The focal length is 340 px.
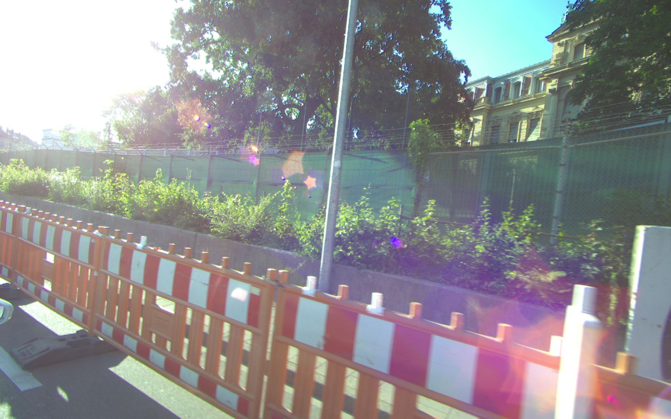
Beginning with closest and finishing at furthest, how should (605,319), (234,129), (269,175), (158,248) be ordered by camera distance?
1. (605,319)
2. (158,248)
3. (269,175)
4. (234,129)

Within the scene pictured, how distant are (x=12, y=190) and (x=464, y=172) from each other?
1525 centimetres

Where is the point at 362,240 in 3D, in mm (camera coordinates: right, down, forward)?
(414, 341, 5635)

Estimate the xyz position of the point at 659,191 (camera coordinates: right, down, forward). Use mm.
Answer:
(4478, -367, 4783)

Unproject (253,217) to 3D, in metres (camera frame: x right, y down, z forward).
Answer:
(-1.61, -0.03, 6.61)

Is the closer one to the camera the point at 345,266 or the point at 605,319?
the point at 605,319

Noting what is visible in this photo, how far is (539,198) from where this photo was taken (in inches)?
222

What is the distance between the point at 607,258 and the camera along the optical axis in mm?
3971

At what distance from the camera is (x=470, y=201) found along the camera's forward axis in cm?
624

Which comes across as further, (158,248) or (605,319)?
(158,248)

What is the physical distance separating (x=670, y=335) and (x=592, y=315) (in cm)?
63

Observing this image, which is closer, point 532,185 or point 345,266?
point 345,266

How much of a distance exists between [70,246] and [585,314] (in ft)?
17.8

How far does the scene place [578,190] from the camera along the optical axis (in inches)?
208

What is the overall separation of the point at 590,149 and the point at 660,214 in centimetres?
126

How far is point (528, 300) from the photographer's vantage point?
4044 mm

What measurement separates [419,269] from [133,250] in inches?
260

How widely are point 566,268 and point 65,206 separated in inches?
479

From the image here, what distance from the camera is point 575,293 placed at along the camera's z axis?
394cm

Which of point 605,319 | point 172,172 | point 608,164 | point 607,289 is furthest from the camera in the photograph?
point 172,172

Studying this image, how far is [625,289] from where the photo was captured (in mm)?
3878

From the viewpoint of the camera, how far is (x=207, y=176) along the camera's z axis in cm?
1112

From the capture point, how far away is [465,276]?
14.9 ft
